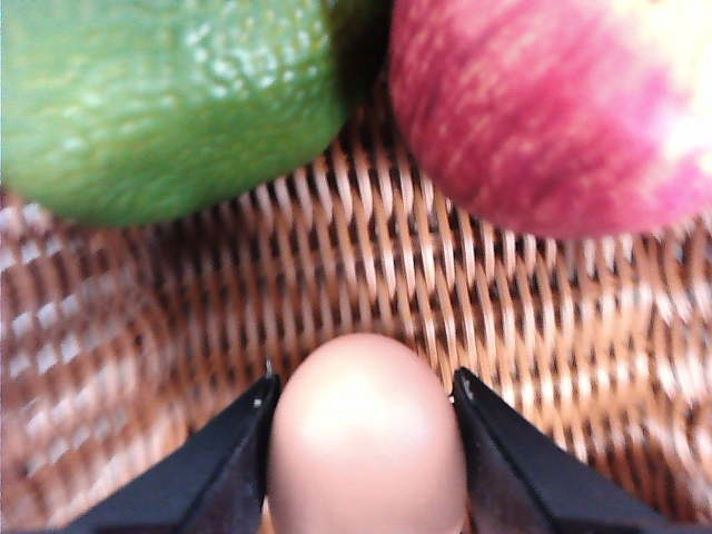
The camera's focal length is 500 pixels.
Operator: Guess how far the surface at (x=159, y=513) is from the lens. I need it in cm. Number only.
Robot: 7.1
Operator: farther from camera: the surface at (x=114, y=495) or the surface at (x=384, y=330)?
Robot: surface at (x=384, y=330)
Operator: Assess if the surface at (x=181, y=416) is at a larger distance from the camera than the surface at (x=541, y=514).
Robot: Yep.
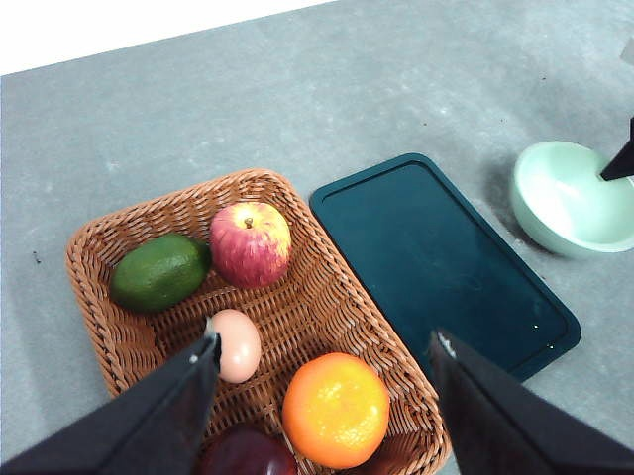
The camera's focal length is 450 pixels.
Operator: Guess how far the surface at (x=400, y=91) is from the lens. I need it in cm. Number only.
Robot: 62.6
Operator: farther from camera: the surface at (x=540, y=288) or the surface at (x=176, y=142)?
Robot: surface at (x=176, y=142)
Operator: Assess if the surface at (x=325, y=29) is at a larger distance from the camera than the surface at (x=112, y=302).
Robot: Yep.
